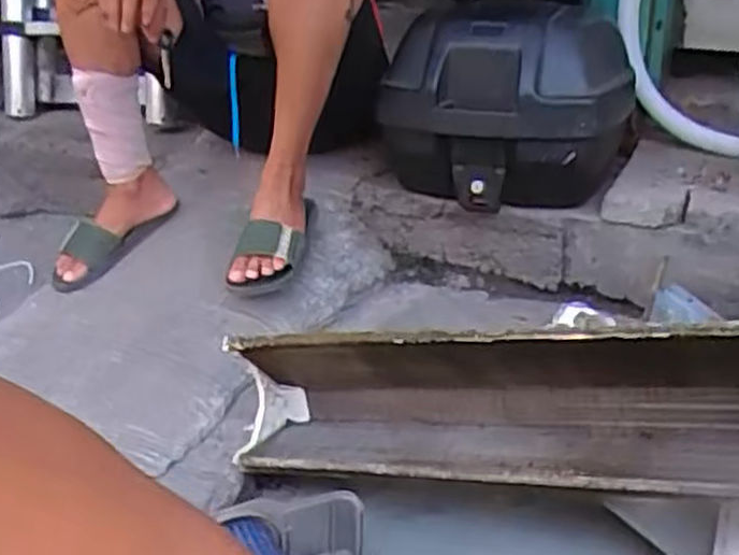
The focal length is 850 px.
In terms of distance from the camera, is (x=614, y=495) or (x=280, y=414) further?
(x=280, y=414)

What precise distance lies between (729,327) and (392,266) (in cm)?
78.9

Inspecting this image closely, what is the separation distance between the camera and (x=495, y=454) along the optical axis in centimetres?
89.2

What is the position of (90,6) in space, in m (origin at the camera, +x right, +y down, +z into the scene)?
(-0.399, -0.387, 1.223)

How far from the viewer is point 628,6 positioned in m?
1.505

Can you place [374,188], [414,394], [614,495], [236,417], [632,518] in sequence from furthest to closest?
[374,188], [236,417], [414,394], [632,518], [614,495]

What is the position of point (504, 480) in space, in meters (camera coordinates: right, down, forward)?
(0.137, 0.205, 0.863)

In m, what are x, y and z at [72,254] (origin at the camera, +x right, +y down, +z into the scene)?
(-0.499, -0.039, 1.445)

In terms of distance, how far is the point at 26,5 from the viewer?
208.3cm

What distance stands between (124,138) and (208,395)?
1.585ft

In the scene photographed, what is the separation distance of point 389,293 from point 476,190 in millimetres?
248

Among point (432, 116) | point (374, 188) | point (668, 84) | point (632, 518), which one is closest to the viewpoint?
point (632, 518)

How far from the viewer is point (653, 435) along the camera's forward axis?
34.77 inches

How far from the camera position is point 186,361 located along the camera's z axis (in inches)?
48.65

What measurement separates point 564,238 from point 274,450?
58.3 cm

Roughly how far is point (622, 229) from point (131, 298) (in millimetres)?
785

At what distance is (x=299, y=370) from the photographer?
3.390 feet

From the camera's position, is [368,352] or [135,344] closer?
[368,352]

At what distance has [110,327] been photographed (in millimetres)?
1383

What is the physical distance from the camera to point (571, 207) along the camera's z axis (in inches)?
52.30

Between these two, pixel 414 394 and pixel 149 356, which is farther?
pixel 149 356

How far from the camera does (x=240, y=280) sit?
4.115ft

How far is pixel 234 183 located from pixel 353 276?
0.308 m
